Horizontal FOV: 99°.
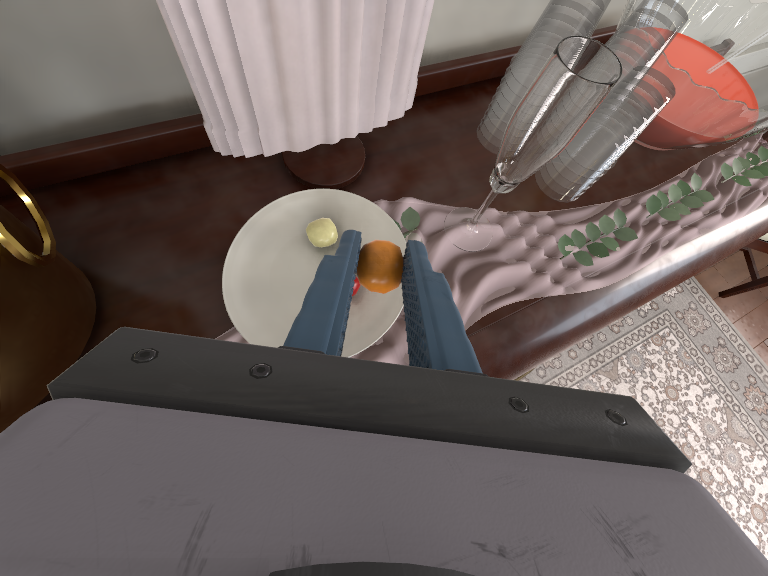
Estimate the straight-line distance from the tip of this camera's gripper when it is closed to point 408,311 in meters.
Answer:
0.06

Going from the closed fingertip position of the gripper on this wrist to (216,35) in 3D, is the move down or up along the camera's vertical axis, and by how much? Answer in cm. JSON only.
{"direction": "up", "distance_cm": 18.4}

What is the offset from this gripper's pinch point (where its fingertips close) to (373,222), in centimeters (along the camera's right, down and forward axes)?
(-1.0, -5.2, 16.2)

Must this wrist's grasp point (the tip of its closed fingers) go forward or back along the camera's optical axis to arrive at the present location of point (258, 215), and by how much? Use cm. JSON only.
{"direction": "forward", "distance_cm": 16.1}

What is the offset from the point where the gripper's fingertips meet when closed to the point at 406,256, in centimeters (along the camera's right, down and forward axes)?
(1.5, 0.4, -1.6)

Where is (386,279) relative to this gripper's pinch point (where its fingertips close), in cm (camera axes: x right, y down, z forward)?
(0.3, 1.7, -1.4)

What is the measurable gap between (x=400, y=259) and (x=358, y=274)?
0.03 meters

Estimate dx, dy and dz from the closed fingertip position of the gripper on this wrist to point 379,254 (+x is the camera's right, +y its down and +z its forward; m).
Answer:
(-0.001, 0.002, -0.014)

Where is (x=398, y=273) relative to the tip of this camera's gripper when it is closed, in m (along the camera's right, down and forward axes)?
(0.010, 0.013, -0.010)

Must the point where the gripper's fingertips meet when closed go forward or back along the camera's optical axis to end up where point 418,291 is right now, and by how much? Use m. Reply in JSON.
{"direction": "back", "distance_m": 0.065}

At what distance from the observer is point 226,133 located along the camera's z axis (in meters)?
0.35

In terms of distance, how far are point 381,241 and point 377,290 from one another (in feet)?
0.10

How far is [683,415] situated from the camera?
144.1 centimetres

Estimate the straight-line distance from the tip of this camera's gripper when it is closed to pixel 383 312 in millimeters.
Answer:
136

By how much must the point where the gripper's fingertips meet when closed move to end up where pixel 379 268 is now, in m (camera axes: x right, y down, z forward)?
(-0.001, 0.011, -0.016)

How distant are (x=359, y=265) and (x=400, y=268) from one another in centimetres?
2.5

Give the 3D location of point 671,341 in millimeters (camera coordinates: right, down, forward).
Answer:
(1381, 257, 1569)

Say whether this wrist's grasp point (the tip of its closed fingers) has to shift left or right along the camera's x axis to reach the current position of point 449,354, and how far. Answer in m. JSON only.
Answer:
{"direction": "right", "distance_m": 0.022}

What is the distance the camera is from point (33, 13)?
30.8 cm

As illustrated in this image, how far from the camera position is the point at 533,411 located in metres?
0.07
